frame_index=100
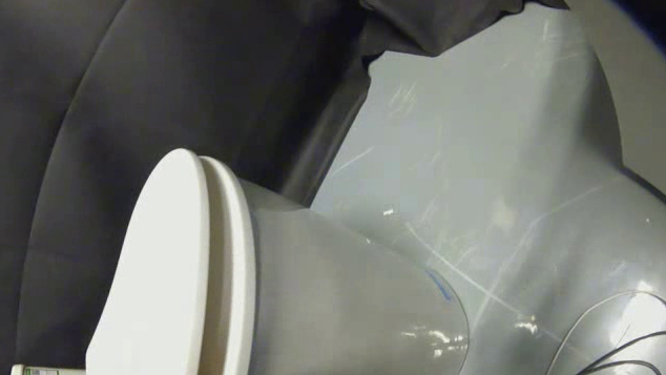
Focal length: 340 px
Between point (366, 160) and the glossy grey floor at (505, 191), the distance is 46.5 cm.
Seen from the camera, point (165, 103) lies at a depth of 67.7 cm.
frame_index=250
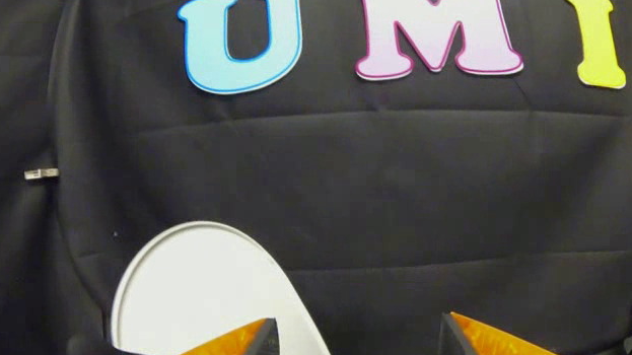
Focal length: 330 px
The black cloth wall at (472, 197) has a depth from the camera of 64.3 cm.
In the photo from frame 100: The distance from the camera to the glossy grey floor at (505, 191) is 62.5 cm.
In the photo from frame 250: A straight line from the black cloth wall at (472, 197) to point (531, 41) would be 43.4 cm long.
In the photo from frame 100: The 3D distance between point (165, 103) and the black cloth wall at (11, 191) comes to 40.7 cm.
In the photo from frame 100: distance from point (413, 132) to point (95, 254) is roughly 87.2 cm
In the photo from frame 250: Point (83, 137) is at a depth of 79.1 cm.
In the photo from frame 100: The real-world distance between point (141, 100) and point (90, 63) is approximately 15.7 cm.
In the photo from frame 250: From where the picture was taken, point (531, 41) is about 54.3 cm away.
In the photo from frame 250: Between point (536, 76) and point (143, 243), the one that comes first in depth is point (536, 76).
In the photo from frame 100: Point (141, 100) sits 63.5 cm from the camera.
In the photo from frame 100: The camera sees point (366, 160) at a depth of 100.5 cm.
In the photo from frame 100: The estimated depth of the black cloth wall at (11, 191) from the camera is 45.6 cm.
